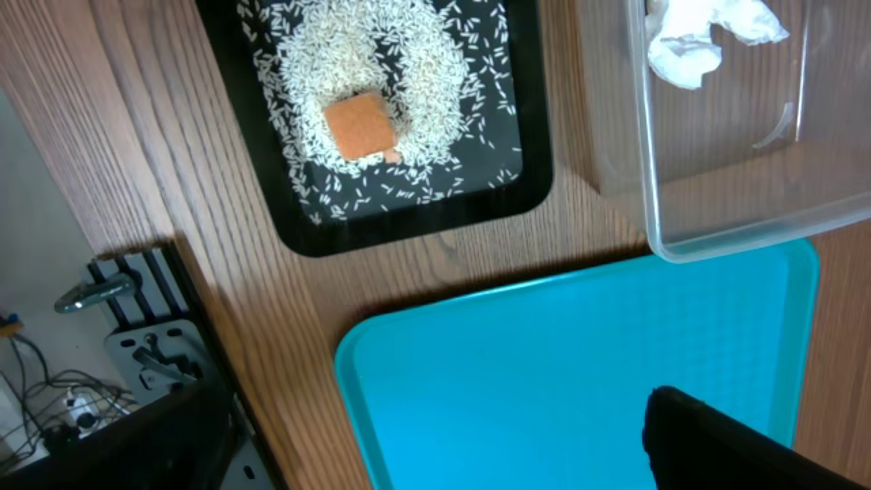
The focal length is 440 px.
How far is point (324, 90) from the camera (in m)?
0.29
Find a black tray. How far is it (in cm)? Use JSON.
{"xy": [313, 240], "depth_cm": 32.2}
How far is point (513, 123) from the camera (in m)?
0.31
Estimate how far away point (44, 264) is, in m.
1.14
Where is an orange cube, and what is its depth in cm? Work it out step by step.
Position in the image: (358, 120)
Opposite edges: (351, 99), (370, 154)
Size in pixels = √((370 - 351)² + (154 - 99)²) = 58 px
Physical size ≈ 3.6 cm
Distance from the camera = focal length × physical size / size in pixels = 440 × 3.6 / 58 = 27.3 cm
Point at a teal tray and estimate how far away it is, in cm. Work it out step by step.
Position in the image: (500, 379)
Opposite edges: (356, 435), (808, 338)
Size in pixels = √((808 - 356)² + (435 - 338)²) = 462 px
Physical size ≈ 41.5 cm
Distance from the camera = focal length × physical size / size in pixels = 440 × 41.5 / 462 = 39.5 cm
